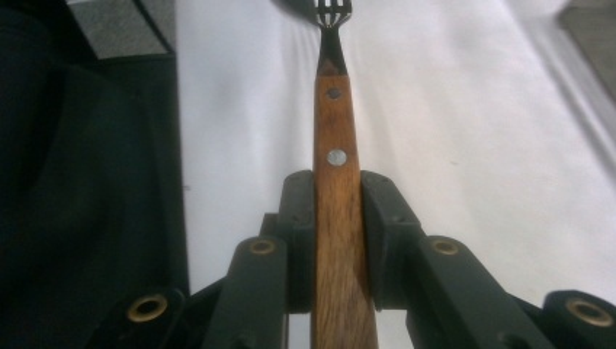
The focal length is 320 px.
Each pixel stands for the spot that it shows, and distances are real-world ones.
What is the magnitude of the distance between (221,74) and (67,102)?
0.408ft

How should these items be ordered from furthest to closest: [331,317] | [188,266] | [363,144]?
[363,144] → [188,266] → [331,317]

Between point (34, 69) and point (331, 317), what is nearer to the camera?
point (331, 317)

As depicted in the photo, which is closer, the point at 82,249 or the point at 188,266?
the point at 188,266

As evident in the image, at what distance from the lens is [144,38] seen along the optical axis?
3.342 feet

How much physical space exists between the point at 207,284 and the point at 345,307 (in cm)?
9.3

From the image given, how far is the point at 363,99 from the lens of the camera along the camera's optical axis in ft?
0.60

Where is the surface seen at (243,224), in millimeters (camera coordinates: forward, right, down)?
(155, -32, 25)

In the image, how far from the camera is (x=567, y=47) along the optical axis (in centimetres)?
19.6

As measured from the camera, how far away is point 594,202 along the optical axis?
0.522 ft

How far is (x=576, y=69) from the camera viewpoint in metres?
0.19

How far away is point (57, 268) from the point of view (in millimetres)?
170

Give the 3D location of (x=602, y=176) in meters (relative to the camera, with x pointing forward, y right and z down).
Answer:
(0.164, 0.154, 0.001)

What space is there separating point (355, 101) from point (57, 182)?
181mm

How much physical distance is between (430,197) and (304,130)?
0.07 m

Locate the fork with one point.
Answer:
(334, 181)

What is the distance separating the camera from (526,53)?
7.66 inches

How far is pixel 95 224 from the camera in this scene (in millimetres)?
183
